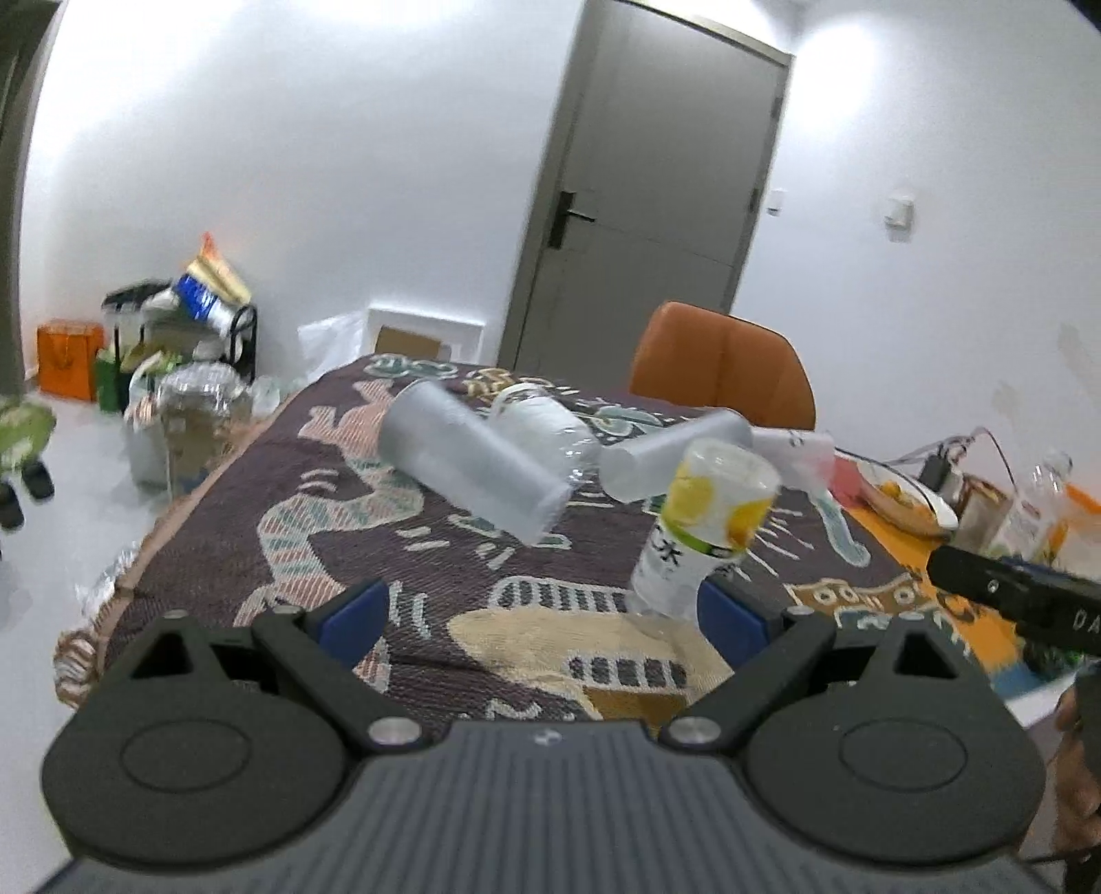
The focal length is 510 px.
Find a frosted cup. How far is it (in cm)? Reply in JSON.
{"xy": [430, 436], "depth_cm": 39.3}
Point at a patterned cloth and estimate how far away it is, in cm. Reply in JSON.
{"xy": [499, 625], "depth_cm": 30.4}
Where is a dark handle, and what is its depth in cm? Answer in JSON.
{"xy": [563, 212], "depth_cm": 173.9}
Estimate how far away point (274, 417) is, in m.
0.49
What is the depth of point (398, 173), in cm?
160.1
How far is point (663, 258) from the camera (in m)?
1.85
